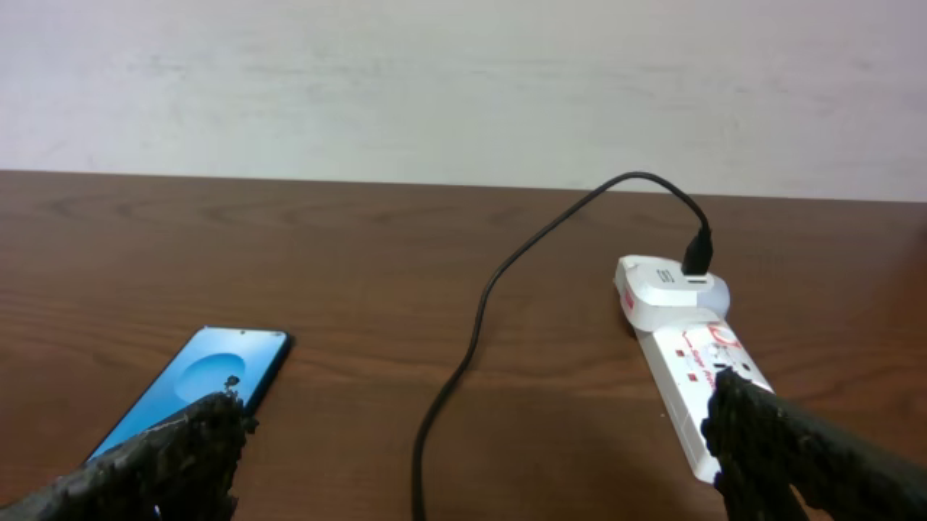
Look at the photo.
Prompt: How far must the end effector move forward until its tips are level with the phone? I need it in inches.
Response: 7.9 in

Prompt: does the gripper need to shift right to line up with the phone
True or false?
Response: false

